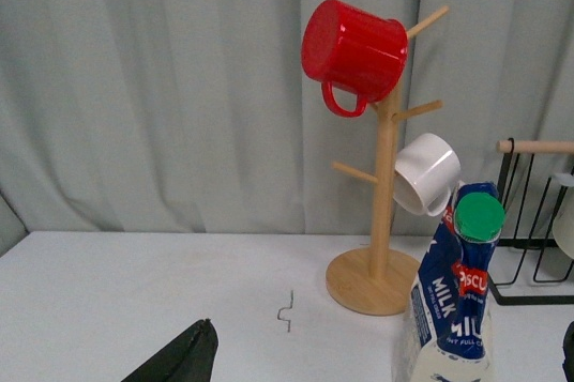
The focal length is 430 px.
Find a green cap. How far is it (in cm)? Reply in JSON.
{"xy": [479, 214], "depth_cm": 26.9}
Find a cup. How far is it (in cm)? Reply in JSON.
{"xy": [353, 51], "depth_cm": 34.7}
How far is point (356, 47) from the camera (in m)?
0.35
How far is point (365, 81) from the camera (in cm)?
36.7
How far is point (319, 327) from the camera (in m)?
0.47
